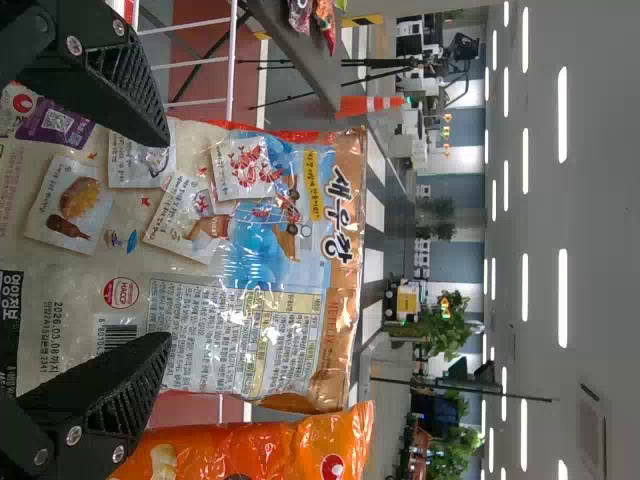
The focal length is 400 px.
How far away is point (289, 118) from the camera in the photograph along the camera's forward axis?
2984mm

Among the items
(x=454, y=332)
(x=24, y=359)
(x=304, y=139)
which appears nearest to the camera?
(x=24, y=359)

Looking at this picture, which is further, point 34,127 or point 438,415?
point 438,415

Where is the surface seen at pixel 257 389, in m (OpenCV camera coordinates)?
(-0.035, 0.079, 0.204)

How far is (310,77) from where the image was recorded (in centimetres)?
124.0

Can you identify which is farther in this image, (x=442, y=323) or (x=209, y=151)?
(x=442, y=323)

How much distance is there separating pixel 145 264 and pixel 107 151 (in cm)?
5.7

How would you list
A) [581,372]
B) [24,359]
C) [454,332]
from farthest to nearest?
[454,332]
[581,372]
[24,359]

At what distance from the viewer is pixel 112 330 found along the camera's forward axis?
185 mm

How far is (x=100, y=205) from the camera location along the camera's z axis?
0.179 m

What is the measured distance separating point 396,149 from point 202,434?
644.8 centimetres

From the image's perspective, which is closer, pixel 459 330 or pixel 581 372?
pixel 581 372

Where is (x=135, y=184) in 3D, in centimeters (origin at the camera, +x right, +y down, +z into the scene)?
(-8.9, -2.5, 18.5)

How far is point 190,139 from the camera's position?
7.96 inches

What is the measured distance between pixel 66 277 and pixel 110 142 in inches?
2.61

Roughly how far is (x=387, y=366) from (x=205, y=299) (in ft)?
20.244

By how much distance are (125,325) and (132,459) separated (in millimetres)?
60

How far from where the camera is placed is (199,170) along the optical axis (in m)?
0.198

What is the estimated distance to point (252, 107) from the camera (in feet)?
8.149

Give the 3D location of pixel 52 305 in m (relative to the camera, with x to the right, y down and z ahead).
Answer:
(-0.123, 0.031, 0.176)

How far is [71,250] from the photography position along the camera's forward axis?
0.177 meters

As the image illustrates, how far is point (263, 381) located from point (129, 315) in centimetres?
7.4

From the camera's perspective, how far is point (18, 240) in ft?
0.570
